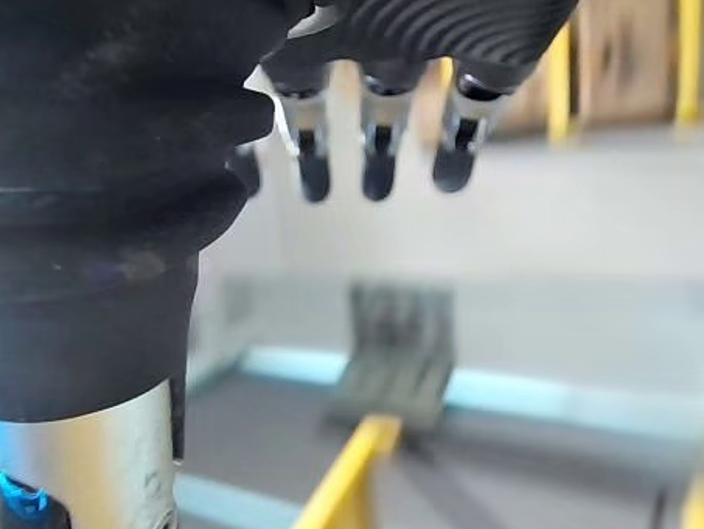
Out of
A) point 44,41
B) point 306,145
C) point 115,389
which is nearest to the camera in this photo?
point 44,41

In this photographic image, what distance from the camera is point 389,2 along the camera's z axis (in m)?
0.07

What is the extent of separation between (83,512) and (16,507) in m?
0.01

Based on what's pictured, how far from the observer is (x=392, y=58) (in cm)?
8.7

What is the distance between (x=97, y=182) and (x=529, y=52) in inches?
3.68

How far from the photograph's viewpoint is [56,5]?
41 mm

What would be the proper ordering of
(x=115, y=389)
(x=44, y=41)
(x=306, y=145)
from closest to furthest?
1. (x=44, y=41)
2. (x=115, y=389)
3. (x=306, y=145)

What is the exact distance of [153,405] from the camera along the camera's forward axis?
0.241 feet

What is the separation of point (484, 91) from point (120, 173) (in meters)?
0.12

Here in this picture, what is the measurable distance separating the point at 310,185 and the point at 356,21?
0.495ft

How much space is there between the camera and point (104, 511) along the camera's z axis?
0.234 feet

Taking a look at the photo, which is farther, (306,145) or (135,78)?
(306,145)

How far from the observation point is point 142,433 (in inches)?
2.89

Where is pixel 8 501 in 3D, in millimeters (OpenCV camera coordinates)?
(-54, 37, 71)

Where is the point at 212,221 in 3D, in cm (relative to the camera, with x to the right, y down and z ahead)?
(-2.0, -0.6, 6.6)

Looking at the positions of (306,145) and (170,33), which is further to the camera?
(306,145)

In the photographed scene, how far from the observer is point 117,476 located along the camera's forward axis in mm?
72

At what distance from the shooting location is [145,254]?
5.6 centimetres

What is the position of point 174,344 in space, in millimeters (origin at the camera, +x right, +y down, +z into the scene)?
(-29, 13, 75)

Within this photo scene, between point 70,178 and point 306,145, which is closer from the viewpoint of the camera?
point 70,178

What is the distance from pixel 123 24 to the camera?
0.05 metres
